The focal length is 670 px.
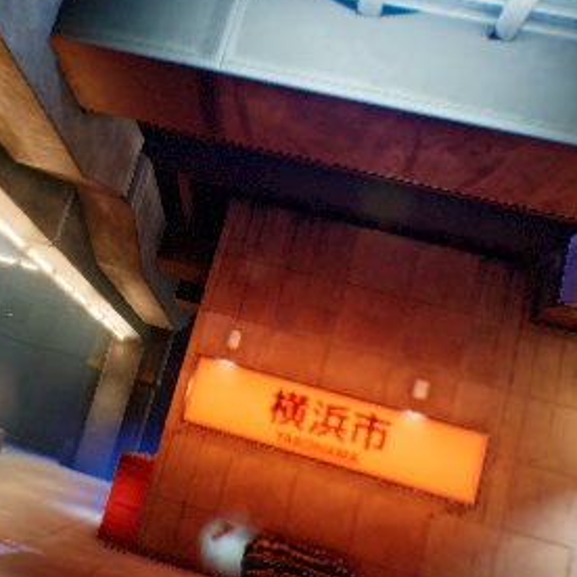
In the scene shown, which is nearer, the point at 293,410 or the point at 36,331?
the point at 293,410

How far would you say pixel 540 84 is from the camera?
9436 millimetres

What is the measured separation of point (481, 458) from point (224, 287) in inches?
274

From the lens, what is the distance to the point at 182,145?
17.3 metres

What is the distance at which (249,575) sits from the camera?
10996mm

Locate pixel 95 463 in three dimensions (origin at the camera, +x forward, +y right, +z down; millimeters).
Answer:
(27813, -8460, 7575)

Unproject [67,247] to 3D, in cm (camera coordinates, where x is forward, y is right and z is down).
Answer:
(1618, -560, -102)

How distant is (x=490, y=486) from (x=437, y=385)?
2.42m

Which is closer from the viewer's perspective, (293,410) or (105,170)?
(105,170)

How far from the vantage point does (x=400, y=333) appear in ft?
53.7

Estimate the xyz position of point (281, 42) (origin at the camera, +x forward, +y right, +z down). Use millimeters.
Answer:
(9401, -173, -3376)

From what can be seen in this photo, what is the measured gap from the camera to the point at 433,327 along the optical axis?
16463 millimetres

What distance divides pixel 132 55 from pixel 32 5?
1.49 meters

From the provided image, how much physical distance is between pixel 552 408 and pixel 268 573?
27.5ft

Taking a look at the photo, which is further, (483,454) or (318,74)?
(483,454)

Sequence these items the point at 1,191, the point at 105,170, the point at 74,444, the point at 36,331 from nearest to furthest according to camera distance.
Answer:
the point at 1,191 < the point at 105,170 < the point at 74,444 < the point at 36,331

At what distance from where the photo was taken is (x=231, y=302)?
1630 centimetres

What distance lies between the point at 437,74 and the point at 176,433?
388 inches

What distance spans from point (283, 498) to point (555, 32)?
10.6 meters

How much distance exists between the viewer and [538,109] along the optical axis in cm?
935

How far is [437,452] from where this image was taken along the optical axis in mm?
15580

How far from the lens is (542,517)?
1560 centimetres

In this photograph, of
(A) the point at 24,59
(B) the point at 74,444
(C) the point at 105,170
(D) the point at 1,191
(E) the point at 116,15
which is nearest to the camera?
(A) the point at 24,59
